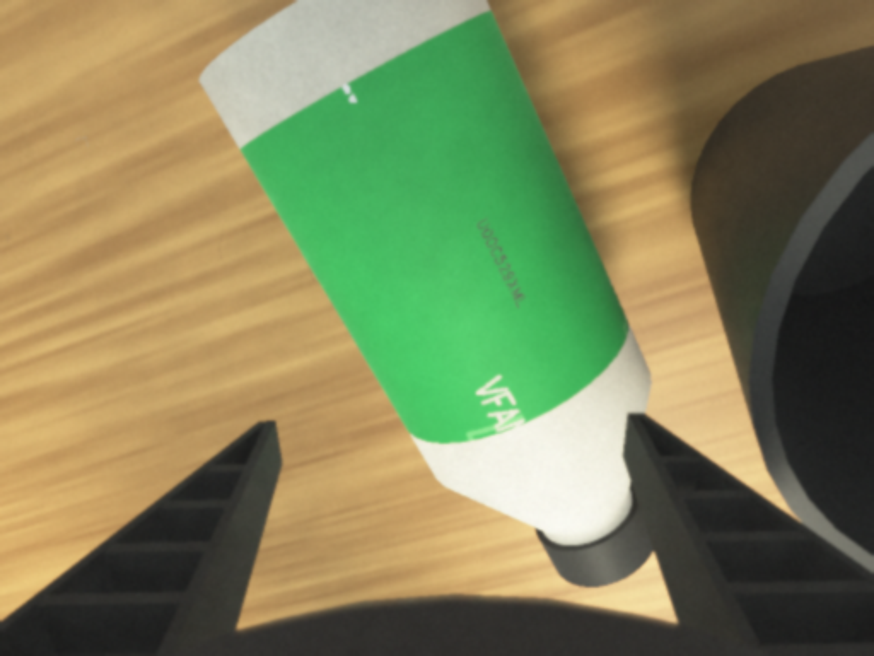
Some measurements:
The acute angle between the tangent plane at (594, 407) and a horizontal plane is 35 degrees.
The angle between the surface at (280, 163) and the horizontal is 32 degrees.
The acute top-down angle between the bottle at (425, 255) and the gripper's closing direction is 64 degrees.
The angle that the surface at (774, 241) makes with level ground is 82 degrees.
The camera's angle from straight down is 25 degrees.
